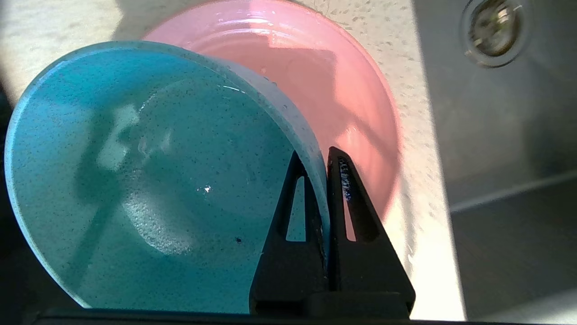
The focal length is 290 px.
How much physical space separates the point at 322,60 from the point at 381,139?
7.1cm

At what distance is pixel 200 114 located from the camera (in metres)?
0.179

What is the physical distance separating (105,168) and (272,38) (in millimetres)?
140

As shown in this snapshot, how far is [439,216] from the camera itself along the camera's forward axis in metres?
0.238

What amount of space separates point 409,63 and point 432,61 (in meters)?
0.274

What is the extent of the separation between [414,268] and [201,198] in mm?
179

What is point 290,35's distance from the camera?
20.7 cm

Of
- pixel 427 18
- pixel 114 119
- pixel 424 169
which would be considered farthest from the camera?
pixel 427 18

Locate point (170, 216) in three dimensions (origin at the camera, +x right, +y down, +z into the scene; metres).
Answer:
(-0.079, 0.034, 0.197)

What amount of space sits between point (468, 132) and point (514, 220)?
15.0 centimetres

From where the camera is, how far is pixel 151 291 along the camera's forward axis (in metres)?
0.172

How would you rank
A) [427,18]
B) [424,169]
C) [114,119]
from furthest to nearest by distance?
[427,18], [424,169], [114,119]

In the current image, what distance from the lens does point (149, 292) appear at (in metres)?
0.171

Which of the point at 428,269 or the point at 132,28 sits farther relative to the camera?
the point at 428,269

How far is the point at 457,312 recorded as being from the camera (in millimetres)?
252

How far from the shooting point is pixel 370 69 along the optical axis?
204mm

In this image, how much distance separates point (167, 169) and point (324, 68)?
129mm

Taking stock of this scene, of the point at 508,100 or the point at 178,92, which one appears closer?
the point at 178,92

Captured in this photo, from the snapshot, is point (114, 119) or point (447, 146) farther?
point (447, 146)

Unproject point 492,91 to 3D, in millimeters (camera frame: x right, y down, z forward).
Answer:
(331, -121, 471)

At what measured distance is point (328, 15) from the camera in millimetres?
211

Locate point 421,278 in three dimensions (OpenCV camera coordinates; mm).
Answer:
(111, 93, 243)

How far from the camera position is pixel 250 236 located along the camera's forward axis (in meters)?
0.188
